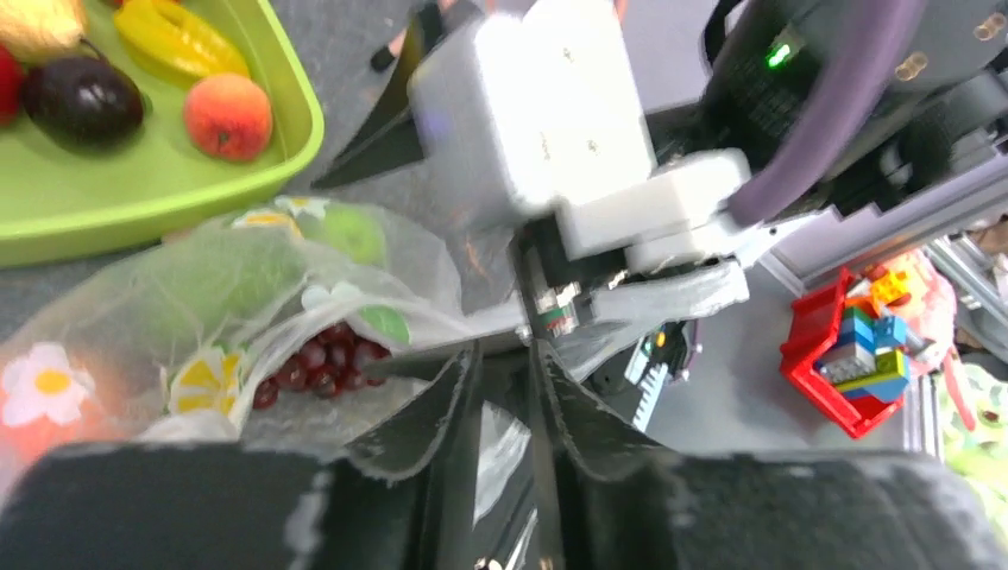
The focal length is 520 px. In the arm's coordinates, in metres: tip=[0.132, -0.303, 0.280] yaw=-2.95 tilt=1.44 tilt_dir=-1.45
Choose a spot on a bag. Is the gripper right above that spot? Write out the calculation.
Bag: pixel (138, 362)
Spot straight below the gripper: (505, 350)
Error right in the picture ~ -0.119 m
Error up in the picture ~ 0.035 m (measured parallel to the ground, though from here the point appears below the landing spot)
Picture right, in the arm's axes = (cos(yaw), sin(yaw)) = (cos(-2.95), sin(-2.95)) = (-0.982, -0.190)
Picture up, in the arm's axes = (-sin(yaw), cos(yaw)) = (0.190, -0.982)
Move = error right * picture right + error up * picture up = -0.119 * (-0.982, -0.190) + 0.035 * (0.190, -0.982) = (0.124, -0.012) m
Goal = tip + move = (0.132, -0.303) + (0.124, -0.012) = (0.256, -0.315) m
Distance to move = sqrt(0.124**2 + (-0.012)**2) = 0.125 m
Lined up (within 0.02 m)? 0.125 >= 0.02, so no
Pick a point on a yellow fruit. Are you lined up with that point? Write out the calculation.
Yellow fruit: pixel (46, 35)
Spot straight below the gripper: (505, 350)
Error right in the picture ~ -0.247 m
Error up in the picture ~ 0.266 m
Picture right, in the arm's axes = (cos(yaw), sin(yaw)) = (cos(-2.95), sin(-2.95)) = (-0.982, -0.190)
Picture up, in the arm's axes = (-sin(yaw), cos(yaw)) = (0.190, -0.982)
Move = error right * picture right + error up * picture up = -0.247 * (-0.982, -0.190) + 0.266 * (0.190, -0.982) = (0.293, -0.214) m
Goal = tip + move = (0.132, -0.303) + (0.293, -0.214) = (0.425, -0.517) m
Distance to move = sqrt(0.293**2 + (-0.214)**2) = 0.363 m
Lined up (within 0.02 m)? 0.363 >= 0.02, so no
